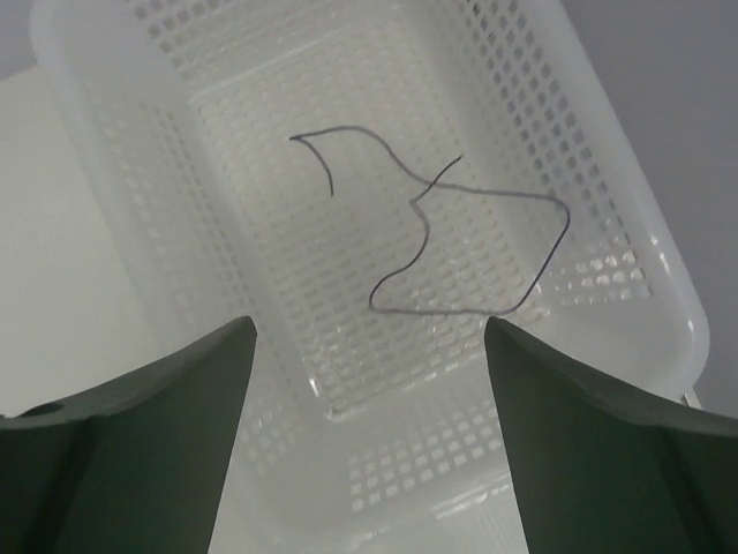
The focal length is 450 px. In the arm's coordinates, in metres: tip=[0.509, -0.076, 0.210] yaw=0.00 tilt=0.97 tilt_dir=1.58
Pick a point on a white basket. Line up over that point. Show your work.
White basket: pixel (370, 433)
Spot straight below the gripper: (373, 324)
Offset right in the image: about -0.002 m
Offset up in the image: about -0.073 m
Image right, in the arm's axes = (cos(yaw), sin(yaw)) = (cos(0.00), sin(0.00)) = (1.000, 0.000)
Image up, in the arm's axes = (-sin(yaw), cos(yaw)) = (0.000, 1.000)
Move = offset right * image right + offset up * image up = -0.002 * (1.000, 0.000) + (-0.073) * (0.000, 1.000) = (-0.002, -0.073) m
Goal = tip + move = (0.509, -0.076) + (-0.002, -0.073) = (0.507, -0.149) m
Distance to move = sqrt((-0.002)^2 + (-0.073)^2) = 0.073 m
Lined up already (within 0.02 m)? 0.073 >= 0.02, so no
